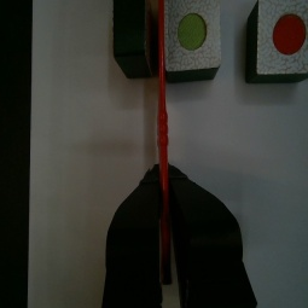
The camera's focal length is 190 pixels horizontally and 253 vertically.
- The surface at (x=232, y=223) further away than the surface at (x=260, y=100)?
- no
- the depth at the surface at (x=105, y=135)? Use a full sentence.
- Relative to the camera, the surface at (x=105, y=135) sits at a depth of 14.9 cm.
- Estimate the real-world distance between the surface at (x=260, y=100) and the surface at (x=75, y=127). Use a full sentence.
- The straight-line distance between the surface at (x=260, y=100) and the surface at (x=75, y=127) is 14.1 cm.
- Which one's nearer, the surface at (x=154, y=198) or the surface at (x=75, y=127)? Use a full sentence.
- Of the surface at (x=154, y=198) and the surface at (x=75, y=127), the lower depth value goes to the surface at (x=154, y=198).
